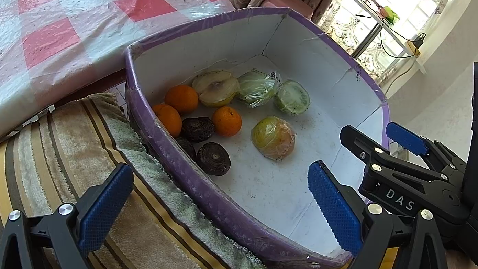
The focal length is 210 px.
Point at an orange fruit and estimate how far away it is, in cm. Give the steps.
Position in the image: (228, 122)
Edges: (222, 106), (232, 135)
Span in pixels = √((232 − 222)² + (135 − 106)²) = 31 px
Actual span ≈ 3.7 cm
Depth = focal length × actual span / span in pixels = 210 × 3.7 / 31 = 25.1 cm
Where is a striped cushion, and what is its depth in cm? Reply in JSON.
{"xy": [167, 265], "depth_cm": 7.9}
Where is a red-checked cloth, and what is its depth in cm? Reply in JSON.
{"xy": [58, 25], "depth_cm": 15.3}
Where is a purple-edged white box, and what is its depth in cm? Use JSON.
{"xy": [262, 203], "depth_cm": 23.2}
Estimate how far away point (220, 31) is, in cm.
25.5
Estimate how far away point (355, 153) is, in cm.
13.7
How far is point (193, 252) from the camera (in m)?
0.092
